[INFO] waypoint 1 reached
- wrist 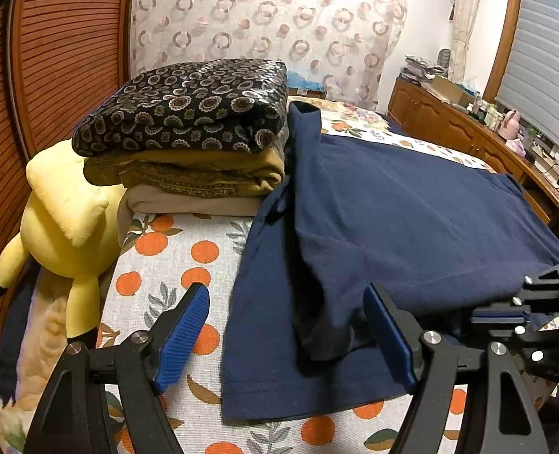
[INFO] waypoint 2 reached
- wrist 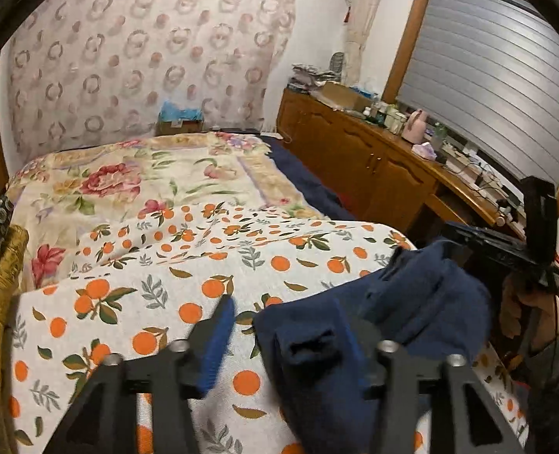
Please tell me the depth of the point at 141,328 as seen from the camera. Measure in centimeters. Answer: 16 centimeters.
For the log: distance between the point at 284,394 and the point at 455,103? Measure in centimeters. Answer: 175 centimeters.
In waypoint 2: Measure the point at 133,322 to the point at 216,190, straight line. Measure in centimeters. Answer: 60 centimeters.
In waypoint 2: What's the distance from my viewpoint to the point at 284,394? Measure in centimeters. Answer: 14 centimeters.
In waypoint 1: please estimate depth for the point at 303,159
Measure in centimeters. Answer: 20 centimeters.
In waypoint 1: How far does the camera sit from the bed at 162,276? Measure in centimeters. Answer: 16 centimeters.
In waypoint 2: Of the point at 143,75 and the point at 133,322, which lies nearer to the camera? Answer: The point at 133,322.
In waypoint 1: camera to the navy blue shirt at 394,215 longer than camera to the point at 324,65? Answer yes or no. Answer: No.
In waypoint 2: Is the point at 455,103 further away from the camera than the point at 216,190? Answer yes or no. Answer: Yes.
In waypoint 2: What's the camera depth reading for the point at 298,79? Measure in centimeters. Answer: 169 centimeters.
